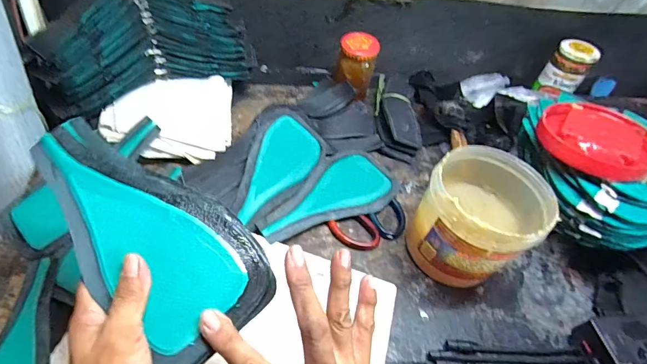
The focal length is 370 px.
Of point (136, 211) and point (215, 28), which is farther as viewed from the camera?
point (215, 28)

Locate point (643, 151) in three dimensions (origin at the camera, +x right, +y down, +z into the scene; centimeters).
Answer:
(34.7, -3.5, 45.0)

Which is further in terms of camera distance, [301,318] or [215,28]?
[215,28]

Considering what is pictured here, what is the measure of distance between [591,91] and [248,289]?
82.1 cm

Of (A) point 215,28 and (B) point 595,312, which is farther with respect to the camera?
(A) point 215,28

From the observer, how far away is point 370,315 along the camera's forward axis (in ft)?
0.96

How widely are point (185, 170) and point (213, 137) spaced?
0.218ft

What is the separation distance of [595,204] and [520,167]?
89mm

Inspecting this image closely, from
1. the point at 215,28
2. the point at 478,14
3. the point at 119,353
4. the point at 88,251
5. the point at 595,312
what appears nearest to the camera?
the point at 119,353

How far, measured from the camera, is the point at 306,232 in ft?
1.60

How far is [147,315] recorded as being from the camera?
24.3 centimetres

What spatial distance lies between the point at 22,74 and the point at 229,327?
1.492ft

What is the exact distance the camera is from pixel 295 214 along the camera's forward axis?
48.1 centimetres

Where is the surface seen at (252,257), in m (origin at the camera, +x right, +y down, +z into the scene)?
(-0.052, 0.053, 0.264)

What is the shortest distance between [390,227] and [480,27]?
1.361 ft

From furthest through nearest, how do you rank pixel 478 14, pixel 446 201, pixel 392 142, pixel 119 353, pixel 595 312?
pixel 478 14 > pixel 392 142 > pixel 595 312 > pixel 446 201 > pixel 119 353

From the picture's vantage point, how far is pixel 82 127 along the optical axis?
300mm

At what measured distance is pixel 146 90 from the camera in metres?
0.52

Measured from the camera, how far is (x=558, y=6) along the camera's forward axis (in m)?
0.66

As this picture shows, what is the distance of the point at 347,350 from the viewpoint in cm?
26.5

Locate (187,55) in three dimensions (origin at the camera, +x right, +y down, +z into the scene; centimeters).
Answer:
(-20.1, -18.6, 52.8)

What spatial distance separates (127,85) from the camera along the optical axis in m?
0.51

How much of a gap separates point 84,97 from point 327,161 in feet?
1.16
